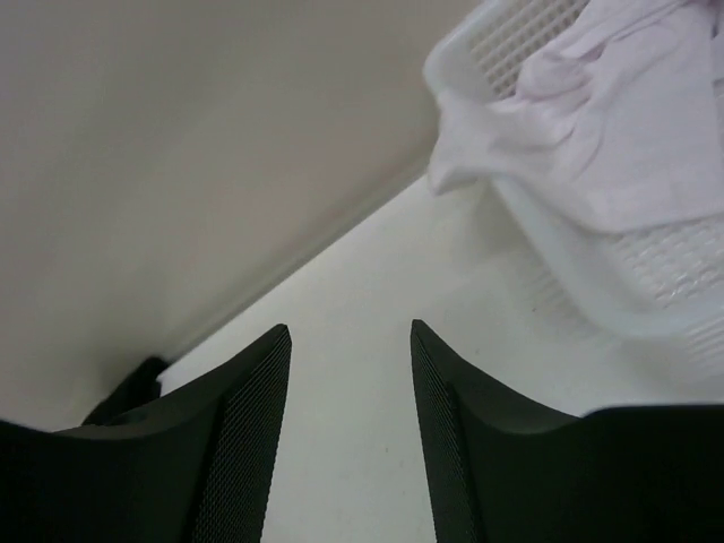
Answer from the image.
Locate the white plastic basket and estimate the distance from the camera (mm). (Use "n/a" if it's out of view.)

(634, 273), 330 millimeters

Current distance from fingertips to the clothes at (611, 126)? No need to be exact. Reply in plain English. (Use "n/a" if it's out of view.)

Something like 371 millimeters.

